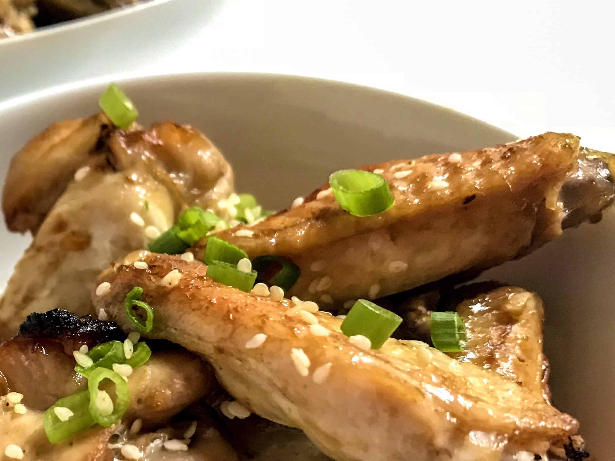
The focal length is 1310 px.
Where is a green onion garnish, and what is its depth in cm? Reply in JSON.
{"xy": [361, 191], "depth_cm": 23.1}
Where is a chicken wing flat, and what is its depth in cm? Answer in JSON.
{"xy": [385, 407], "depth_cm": 19.3}
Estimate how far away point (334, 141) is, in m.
0.285
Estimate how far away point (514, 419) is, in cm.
19.4
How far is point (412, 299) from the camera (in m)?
0.239
